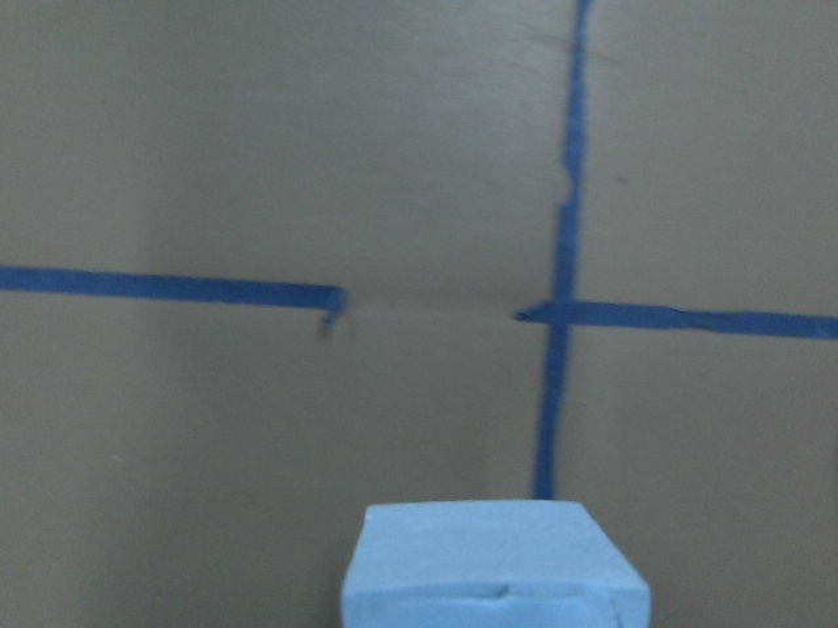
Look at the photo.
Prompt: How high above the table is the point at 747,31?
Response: approx. 0.0 cm

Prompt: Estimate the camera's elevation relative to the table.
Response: approx. 24.7 cm

